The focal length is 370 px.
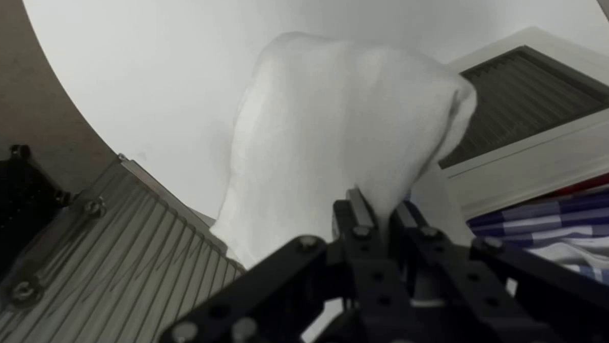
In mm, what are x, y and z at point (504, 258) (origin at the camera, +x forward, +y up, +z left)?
(114, -26, -61)

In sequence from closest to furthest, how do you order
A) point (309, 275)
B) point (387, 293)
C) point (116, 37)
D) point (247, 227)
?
point (387, 293) < point (309, 275) < point (247, 227) < point (116, 37)

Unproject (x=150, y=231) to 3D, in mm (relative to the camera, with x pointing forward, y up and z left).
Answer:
(305, -49, 126)

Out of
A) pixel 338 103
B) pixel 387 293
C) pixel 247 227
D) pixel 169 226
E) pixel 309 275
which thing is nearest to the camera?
pixel 387 293

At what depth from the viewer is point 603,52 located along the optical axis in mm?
578

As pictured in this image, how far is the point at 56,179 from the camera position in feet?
5.666

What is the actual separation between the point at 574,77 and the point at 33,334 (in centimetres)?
51.3

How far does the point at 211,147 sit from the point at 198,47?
0.591ft

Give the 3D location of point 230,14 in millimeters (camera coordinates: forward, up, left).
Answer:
(558, 235, 110)

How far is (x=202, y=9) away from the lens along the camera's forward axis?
556 millimetres

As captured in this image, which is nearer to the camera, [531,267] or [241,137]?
[531,267]

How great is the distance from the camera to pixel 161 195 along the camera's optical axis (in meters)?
0.333

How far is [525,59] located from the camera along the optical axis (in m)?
0.480

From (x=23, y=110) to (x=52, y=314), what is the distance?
170.5 cm

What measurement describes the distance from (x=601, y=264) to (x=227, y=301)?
0.340 metres

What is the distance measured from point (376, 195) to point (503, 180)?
0.241 meters

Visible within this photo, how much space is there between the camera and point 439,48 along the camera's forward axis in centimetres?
57.5

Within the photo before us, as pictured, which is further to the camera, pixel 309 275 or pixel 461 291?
pixel 309 275

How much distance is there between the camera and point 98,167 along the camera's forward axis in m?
1.675

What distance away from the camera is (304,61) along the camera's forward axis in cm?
18.8

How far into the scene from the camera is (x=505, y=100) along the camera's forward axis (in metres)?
0.435

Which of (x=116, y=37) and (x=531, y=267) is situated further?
(x=116, y=37)
